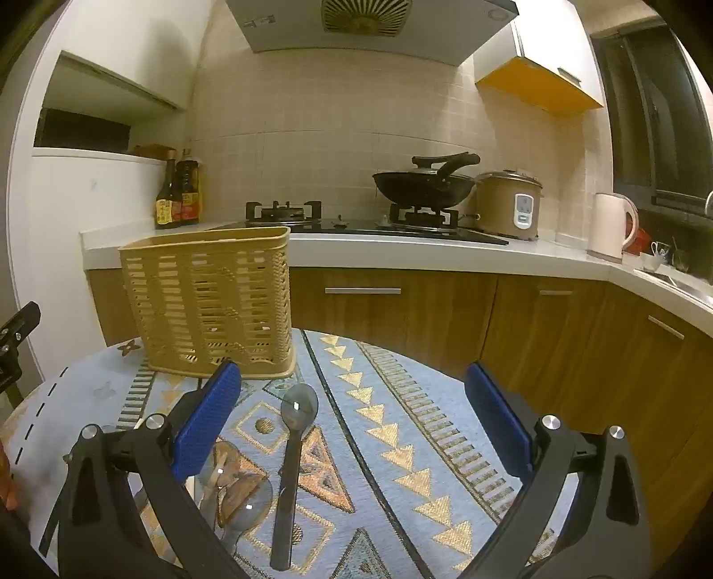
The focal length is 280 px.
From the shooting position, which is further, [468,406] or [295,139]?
[295,139]

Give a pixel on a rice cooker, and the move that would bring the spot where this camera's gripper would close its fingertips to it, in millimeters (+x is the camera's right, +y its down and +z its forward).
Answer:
(510, 205), offset (548, -338, 698)

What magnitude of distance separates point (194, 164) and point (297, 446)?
3.422 ft

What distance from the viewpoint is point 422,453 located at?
0.620ft

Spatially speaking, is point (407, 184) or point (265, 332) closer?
point (265, 332)

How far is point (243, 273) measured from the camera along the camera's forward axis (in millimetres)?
230

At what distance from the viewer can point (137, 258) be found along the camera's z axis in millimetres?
209

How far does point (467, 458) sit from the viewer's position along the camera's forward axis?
0.584 feet

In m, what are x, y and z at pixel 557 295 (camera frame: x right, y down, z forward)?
(0.537, 0.014, 0.588)

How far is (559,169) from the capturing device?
3.394 ft

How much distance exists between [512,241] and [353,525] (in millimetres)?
843

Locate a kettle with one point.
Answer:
[611,225]

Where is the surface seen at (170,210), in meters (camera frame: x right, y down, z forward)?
(-0.612, -0.266, 0.729)

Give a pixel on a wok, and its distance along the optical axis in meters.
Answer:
(424,185), 0.680 meters

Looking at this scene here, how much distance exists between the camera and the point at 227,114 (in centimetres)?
86.5

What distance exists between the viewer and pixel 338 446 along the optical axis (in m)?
0.20

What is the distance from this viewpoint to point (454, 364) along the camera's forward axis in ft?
2.04

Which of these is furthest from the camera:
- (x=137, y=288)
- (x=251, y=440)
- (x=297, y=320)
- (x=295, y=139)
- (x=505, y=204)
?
(x=295, y=139)

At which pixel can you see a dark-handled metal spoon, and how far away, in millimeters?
(292, 467), 173 millimeters

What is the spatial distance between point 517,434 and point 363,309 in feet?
1.58

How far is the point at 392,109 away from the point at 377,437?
1.13m
